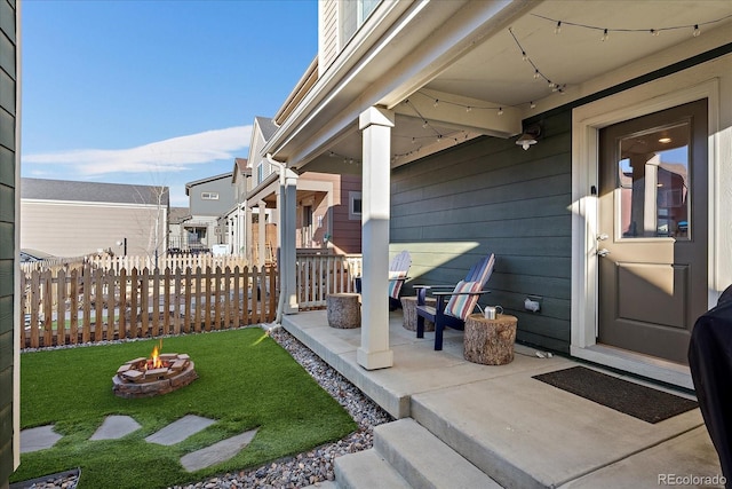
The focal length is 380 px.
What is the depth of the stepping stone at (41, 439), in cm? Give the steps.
Edge pixels: (20, 444), (62, 436)
Real size ~ 27.9 cm
Apparent size = sqrt((62 - 20)**2 + (444 - 436)**2) = 43 px
Distance = focal length * real size / apparent size = 380 * 27.9 / 43 = 246.6 cm
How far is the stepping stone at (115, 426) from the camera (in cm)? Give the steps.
Edge pixels: (96, 429), (141, 426)
Real size ~ 30.7 cm
Apparent size = sqrt((141 - 96)**2 + (429 - 426)**2) = 45 px
Distance = focal length * real size / apparent size = 380 * 30.7 / 45 = 259.2 cm
